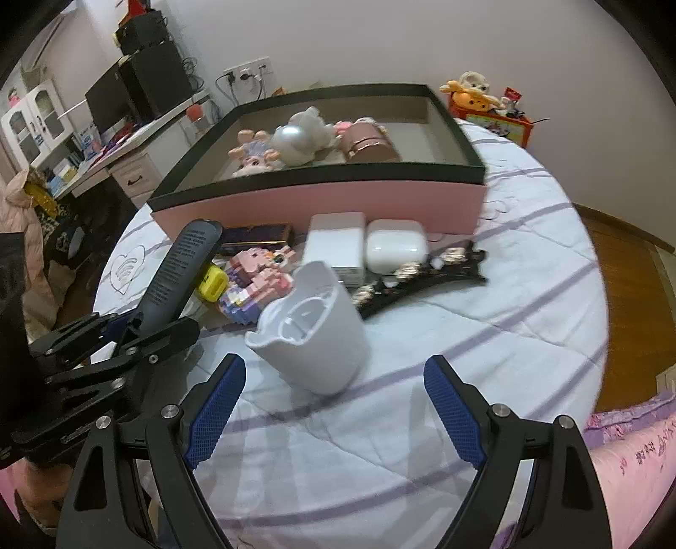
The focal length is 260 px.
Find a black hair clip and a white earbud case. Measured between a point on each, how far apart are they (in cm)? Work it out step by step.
Black hair clip: at (423, 275), depth ≈ 14.8 cm
White earbud case: at (395, 247), depth ≈ 16.2 cm
Offset across the image ≈ 2.3 cm
Depth offset = 16.2 - 14.8 = 1.4 cm
Straight-line distance = √(offset across the image² + depth offset²) = √(2.3² + 1.4²) = 2.7 cm
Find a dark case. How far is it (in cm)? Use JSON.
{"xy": [258, 235], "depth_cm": 19.6}
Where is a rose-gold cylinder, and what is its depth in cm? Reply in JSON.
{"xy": [368, 146], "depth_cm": 18.2}
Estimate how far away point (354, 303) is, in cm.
15.2
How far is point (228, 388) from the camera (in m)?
0.09
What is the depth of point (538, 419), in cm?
9.9
